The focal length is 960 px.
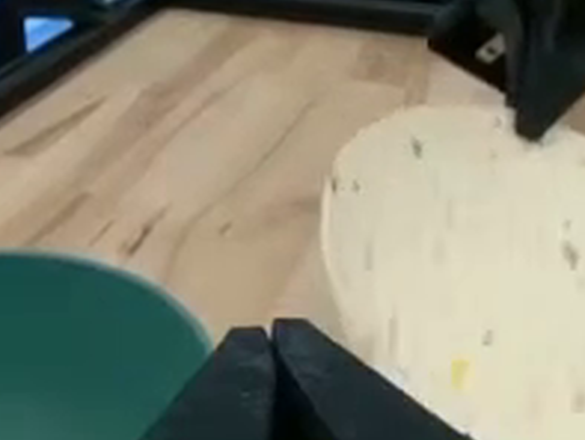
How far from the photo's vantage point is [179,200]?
51.0cm

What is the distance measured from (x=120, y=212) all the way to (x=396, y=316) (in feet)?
0.72

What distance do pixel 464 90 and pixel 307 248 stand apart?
9.42 inches

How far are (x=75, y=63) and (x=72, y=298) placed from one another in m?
0.40

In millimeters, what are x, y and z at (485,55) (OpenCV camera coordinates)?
(98, -86, 513)

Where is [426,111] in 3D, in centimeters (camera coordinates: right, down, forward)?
(5.2, -4.4, 39.7)

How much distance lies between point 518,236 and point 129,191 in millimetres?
224

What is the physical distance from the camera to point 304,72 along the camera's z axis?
68.4 cm

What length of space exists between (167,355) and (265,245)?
18.3 centimetres

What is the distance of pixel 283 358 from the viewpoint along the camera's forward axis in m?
0.10

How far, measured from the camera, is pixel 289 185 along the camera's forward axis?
533 mm

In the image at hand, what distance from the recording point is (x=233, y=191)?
0.52 metres

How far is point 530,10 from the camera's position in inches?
17.39

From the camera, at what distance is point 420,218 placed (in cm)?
35.8

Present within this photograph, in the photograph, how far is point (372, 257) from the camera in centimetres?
32.9

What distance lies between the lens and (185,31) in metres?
0.75

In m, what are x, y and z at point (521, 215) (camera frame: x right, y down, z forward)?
(0.086, -0.002, 0.385)
